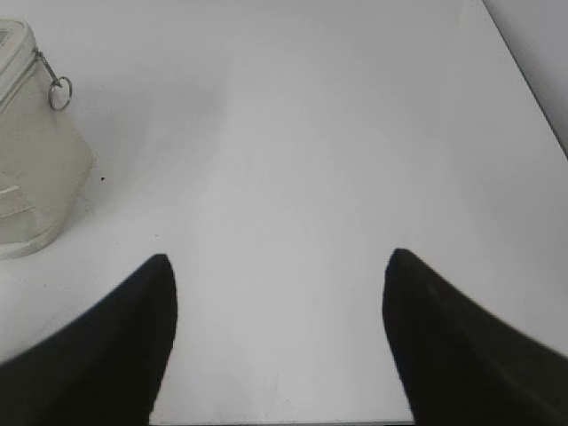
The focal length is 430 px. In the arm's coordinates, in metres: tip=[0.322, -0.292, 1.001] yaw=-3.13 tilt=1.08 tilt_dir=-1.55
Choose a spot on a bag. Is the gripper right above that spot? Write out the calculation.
Bag: pixel (35, 169)
Spot straight below the gripper: below the picture
Gap right in the picture ≈ -0.186 m
Gap up in the picture ≈ 0.171 m
Picture right, in the arm's axes = (cos(yaw), sin(yaw)) = (cos(-3.13), sin(-3.13)) = (-1.000, -0.012)
Picture up, in the arm's axes = (-sin(yaw), cos(yaw)) = (0.012, -1.000)
Move = gap right · picture right + gap up · picture up = -0.186 · (-1.000, -0.012) + 0.171 · (0.012, -1.000) = (0.188, -0.169) m
Target = tip + move = (0.322, -0.292) + (0.188, -0.169) = (0.510, -0.461) m
Length of the move = √(0.188² + (-0.169)²) = 0.253 m
Lined up (within 0.02 m)? 0.253 ≥ 0.02, so no
